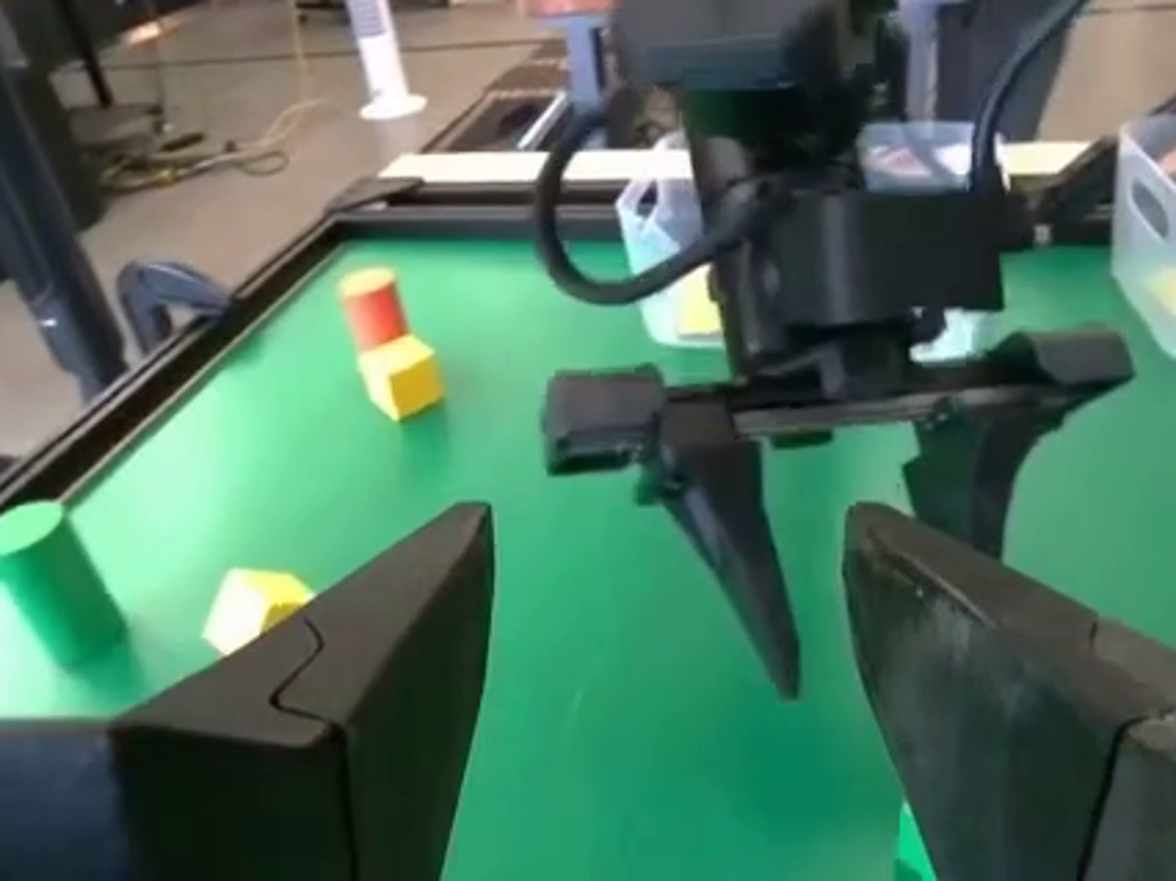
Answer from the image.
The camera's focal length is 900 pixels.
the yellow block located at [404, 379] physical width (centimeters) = 3.9
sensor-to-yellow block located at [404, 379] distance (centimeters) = 46.6
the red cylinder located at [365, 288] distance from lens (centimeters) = 47.1
